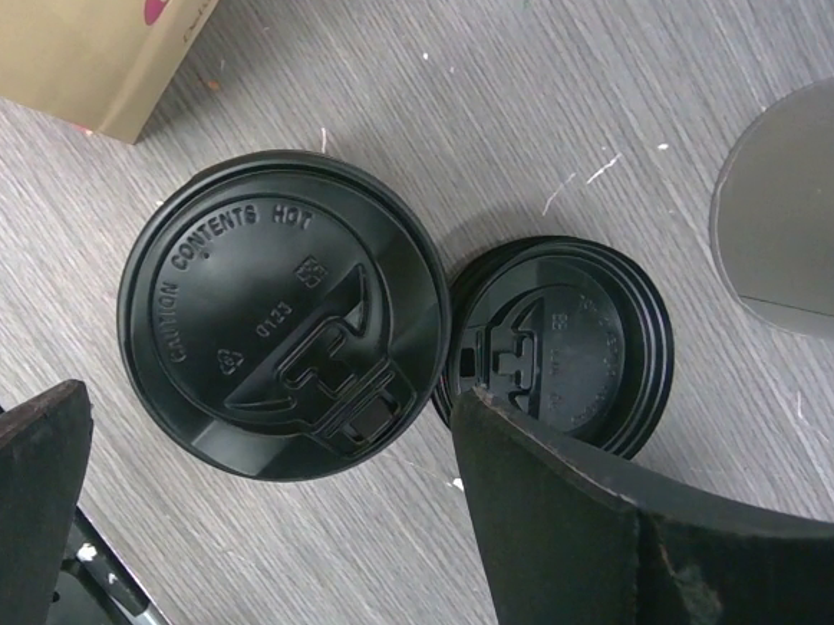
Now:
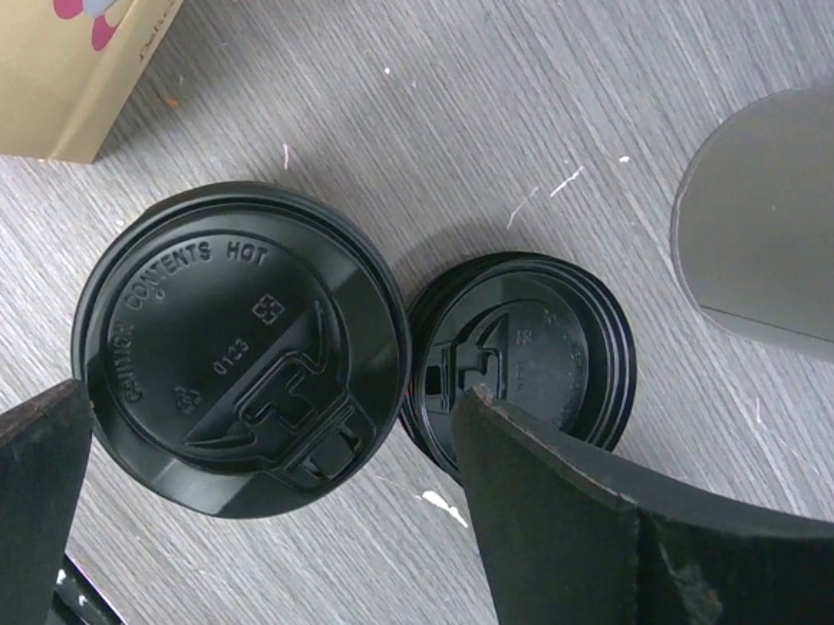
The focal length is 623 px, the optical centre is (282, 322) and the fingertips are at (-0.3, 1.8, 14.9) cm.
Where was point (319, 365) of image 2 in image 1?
[360, 331]
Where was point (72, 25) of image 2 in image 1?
out of view
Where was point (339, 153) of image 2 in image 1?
[376, 136]
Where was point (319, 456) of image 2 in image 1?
[358, 420]
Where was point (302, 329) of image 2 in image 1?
[344, 294]
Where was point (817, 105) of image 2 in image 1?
out of view
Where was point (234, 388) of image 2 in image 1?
[276, 352]
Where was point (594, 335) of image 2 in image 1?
[631, 322]
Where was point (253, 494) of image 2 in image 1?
[292, 457]
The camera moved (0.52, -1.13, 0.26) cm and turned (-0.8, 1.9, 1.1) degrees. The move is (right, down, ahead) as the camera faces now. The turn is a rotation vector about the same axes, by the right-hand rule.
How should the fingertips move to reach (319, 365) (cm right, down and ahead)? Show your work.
Same point in image 1: (360, 331)
Lens distortion: small
With the camera's turn undone = (360, 331) rotated by (0.8, -1.9, -1.1) degrees = (339, 321)
Shift in y = 321 - 365 = -44 px
Pixels from centre = 321 - 322 = -1 px
Depth = (focal length * move down - pixels from centre * move ahead) / shift = (623 * (-1.13) - (-1) * 0.26) / (-44) = (-703.99 - (-0.26)) / (-44) = -703.73 / (-44) = 16.0 cm
Right of the camera = (x - centre x) * depth / focal length = (319 - 282) * 16.0 / 623 = 1.0 cm
Down from the camera = (y - centre y) * depth / focal length = (365 - 322) * 16.0 / 623 = 1.1 cm
Offset = (right, down, depth) - fingertips = (1.0, 1.1, 16.0) - (-0.3, 1.8, 14.9) = (1.3, -0.7, 1.1) cm
Between the fingers? maybe
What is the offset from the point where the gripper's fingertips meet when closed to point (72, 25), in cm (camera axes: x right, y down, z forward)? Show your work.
Same point in image 1: out of view, so can't triangulate
Depth: about 14.2 cm
Right of the camera = (x - centre x) * depth / focal length = (72 - 282) * 14.2 / 623 = -4.8 cm
Down from the camera = (y - centre y) * depth / focal length = (25 - 322) * 14.2 / 623 = -6.8 cm
Offset = (right, down, depth) - fingertips = (-4.8, -6.8, 14.2) - (-0.3, 1.8, 14.9) = (-4.5, -8.6, -0.7) cm
Between the fingers? no
